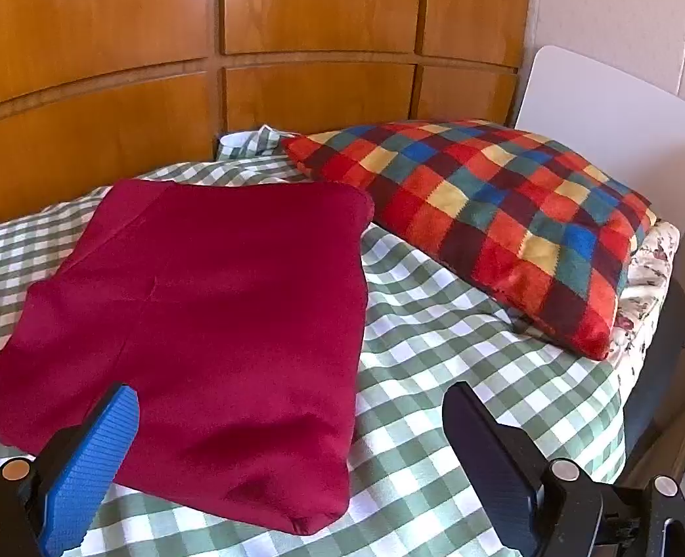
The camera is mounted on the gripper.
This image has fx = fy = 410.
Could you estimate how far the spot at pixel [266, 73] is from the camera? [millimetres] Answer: Maybe 581 mm.
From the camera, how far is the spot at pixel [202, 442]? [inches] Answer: Looks like 6.9 in.
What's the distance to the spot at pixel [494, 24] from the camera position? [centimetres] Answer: Around 79.8 cm.
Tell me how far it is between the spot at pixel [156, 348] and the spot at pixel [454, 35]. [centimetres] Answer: I get 86.3 cm.
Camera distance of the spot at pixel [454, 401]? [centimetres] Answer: About 10.6 cm from the camera.
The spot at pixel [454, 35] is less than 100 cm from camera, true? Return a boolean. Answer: true
